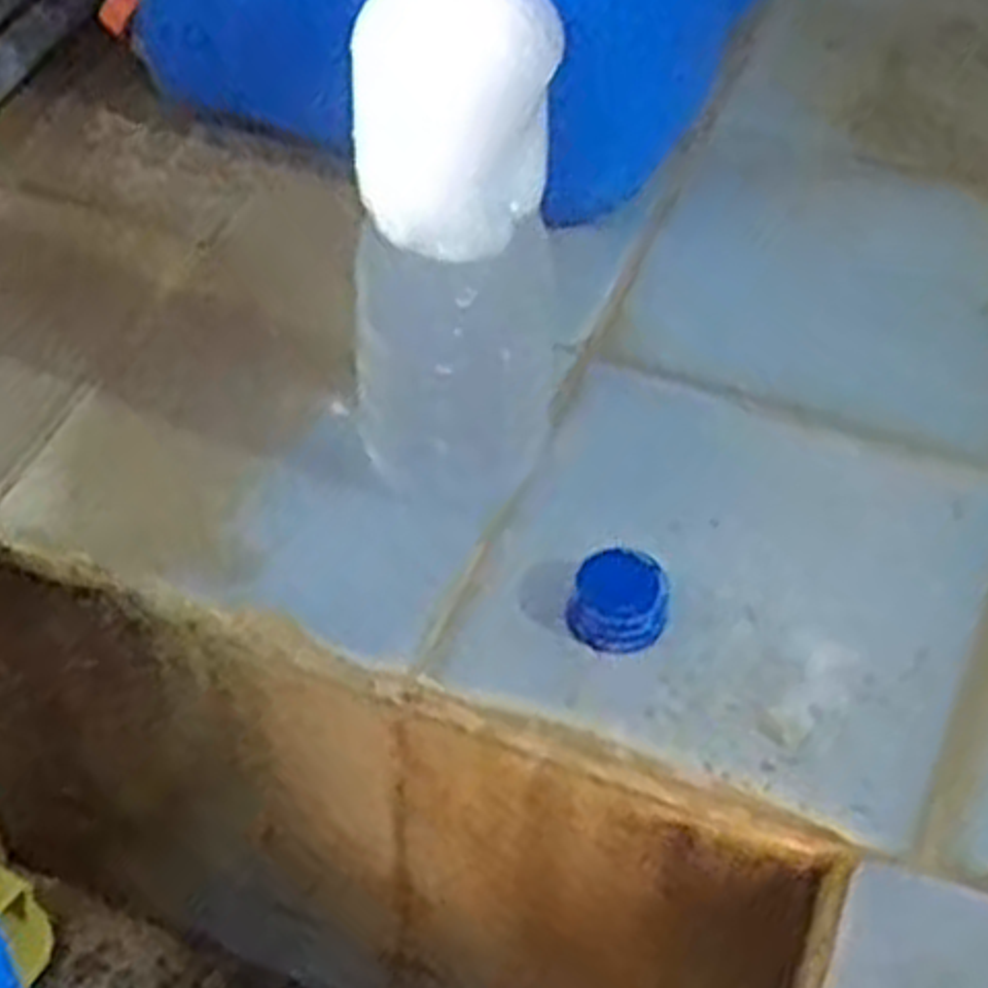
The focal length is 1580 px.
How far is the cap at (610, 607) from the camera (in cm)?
62.2
